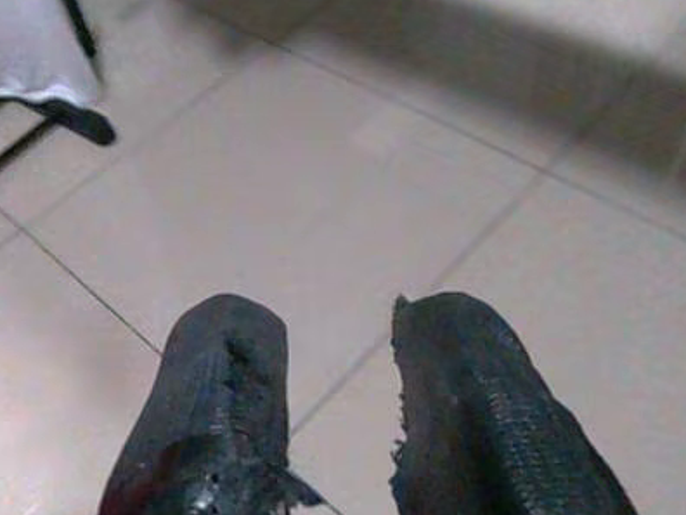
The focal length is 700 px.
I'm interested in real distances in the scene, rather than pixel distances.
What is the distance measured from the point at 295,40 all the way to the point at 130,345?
56.6 cm

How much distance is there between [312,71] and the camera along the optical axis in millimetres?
1061

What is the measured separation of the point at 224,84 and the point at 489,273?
51.7cm

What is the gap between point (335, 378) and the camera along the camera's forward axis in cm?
76.9

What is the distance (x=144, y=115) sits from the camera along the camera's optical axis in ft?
3.453

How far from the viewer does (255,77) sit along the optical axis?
1071mm

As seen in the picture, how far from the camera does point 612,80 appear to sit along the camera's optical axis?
3.210 feet

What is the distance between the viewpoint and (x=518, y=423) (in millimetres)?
65

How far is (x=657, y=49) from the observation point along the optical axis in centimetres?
100.2

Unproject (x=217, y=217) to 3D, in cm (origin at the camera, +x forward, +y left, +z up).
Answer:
(91.4, 16.7, 5.2)

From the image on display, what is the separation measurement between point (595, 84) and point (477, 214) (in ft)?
0.895

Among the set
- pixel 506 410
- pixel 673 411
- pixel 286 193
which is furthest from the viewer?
pixel 286 193

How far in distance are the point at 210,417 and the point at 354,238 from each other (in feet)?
2.652

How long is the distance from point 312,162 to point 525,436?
2.955ft

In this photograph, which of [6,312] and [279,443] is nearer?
[279,443]

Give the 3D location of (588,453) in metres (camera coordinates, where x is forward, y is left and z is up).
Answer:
(0.065, -0.022, -0.018)

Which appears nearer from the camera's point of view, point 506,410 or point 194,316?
point 506,410

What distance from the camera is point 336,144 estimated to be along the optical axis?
3.164ft

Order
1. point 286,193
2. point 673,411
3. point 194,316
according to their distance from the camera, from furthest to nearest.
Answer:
point 286,193, point 673,411, point 194,316

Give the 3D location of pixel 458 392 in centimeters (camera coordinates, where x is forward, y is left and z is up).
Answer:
(7.1, -1.2, -1.4)

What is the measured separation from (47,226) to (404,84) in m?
0.546

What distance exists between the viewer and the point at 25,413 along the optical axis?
2.566 feet

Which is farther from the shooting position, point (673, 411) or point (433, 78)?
point (433, 78)
